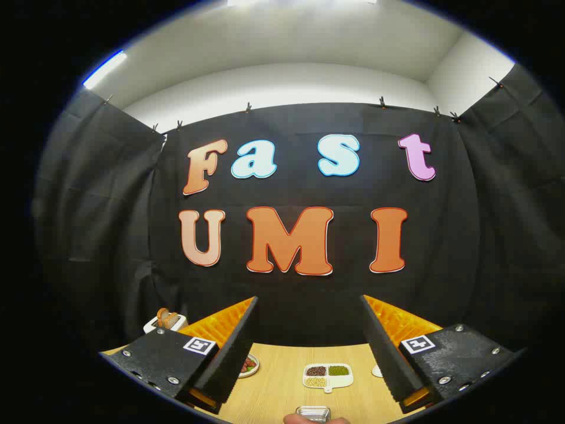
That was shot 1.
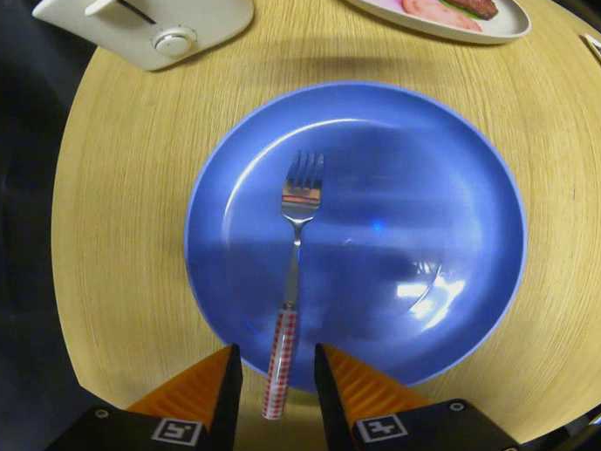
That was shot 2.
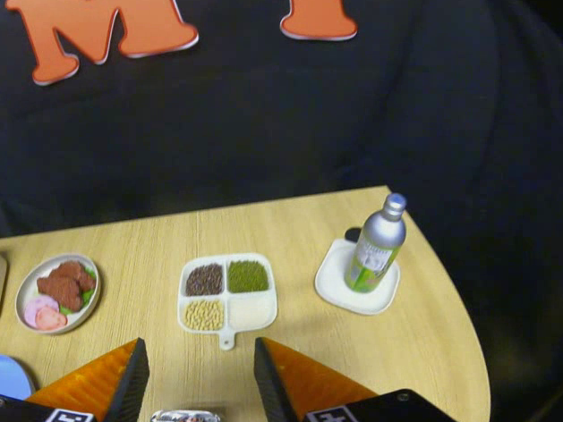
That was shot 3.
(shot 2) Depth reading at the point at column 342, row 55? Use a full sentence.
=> The estimated depth of the point at column 342, row 55 from the camera is 18.4 cm.
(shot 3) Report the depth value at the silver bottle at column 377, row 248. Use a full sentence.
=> The camera is separated from the silver bottle at column 377, row 248 by 36.5 cm.
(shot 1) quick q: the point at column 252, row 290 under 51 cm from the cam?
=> No
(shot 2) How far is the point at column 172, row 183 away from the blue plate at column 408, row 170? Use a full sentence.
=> The point at column 172, row 183 and the blue plate at column 408, row 170 sit about 17.9 cm from each other.
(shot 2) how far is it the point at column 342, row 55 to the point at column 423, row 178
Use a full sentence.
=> The direct distance between the point at column 342, row 55 and the point at column 423, row 178 works out to 12.6 cm.
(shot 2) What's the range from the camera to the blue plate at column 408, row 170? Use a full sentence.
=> From where the picture was taken, the blue plate at column 408, row 170 is about 16.8 cm away.
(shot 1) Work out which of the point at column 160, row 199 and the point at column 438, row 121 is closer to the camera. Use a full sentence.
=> Looking at the point at column 160, row 199 and the point at column 438, row 121, what sits nearer the lens is the point at column 438, row 121.
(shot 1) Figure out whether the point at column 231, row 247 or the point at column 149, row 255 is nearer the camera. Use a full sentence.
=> In the depth comparison of the point at column 149, row 255 and the point at column 231, row 247, the closer one is the point at column 231, row 247.
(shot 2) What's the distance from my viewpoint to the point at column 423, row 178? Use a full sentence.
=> Judging by eye, the point at column 423, row 178 is 16.6 cm from the camera.
